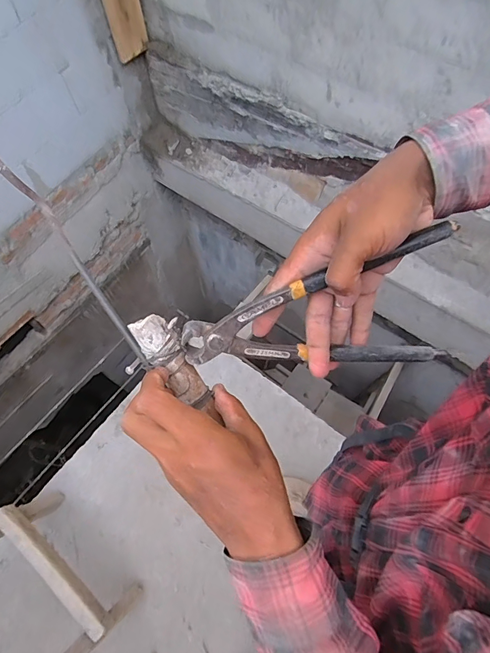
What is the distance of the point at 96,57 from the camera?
1.908 meters

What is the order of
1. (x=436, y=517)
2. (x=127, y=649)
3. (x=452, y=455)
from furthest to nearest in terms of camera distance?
(x=127, y=649) → (x=452, y=455) → (x=436, y=517)

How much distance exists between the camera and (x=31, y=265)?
2.163 metres

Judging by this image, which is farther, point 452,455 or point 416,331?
point 416,331

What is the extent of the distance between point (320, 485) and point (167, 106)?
2383 millimetres

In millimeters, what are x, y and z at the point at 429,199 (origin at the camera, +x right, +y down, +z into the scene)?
(131, -90, 277)

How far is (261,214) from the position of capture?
88.61 inches

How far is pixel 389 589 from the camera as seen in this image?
330mm

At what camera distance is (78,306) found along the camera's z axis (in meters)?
2.694

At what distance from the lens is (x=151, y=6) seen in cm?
187.5

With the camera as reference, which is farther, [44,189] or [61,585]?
[44,189]

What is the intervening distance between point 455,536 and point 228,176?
2282mm

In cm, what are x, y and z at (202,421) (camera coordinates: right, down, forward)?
(-2.8, 6.3, 26.0)

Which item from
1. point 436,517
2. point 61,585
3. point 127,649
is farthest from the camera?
point 127,649

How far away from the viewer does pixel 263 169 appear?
2219 mm

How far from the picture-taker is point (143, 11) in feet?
6.342

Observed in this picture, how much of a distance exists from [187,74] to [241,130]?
38.9 cm

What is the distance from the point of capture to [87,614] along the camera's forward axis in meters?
1.007

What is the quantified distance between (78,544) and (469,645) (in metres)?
1.444

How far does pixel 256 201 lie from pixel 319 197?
358 millimetres

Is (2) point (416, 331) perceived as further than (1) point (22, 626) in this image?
Yes

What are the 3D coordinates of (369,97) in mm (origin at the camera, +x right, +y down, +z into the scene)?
(476, -874, 1492)

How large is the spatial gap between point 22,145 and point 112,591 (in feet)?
6.289
